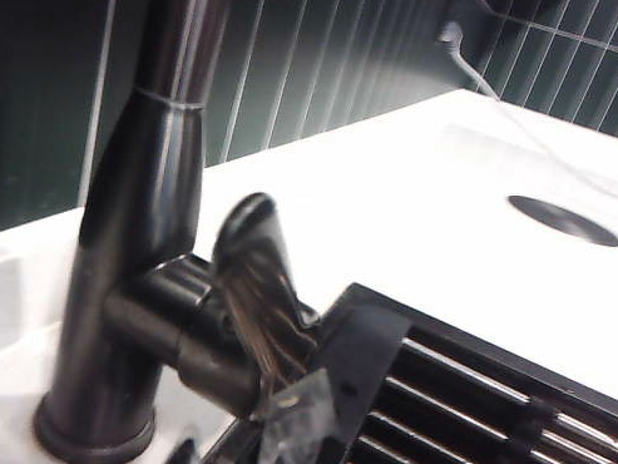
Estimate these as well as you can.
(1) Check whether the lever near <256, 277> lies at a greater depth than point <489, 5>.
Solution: no
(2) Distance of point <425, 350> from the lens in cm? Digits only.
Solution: 39.0
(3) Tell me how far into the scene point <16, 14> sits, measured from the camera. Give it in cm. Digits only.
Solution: 20.9
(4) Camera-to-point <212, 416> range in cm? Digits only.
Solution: 26.1
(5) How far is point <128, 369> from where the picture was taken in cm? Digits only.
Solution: 20.5
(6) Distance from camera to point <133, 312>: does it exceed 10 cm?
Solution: yes
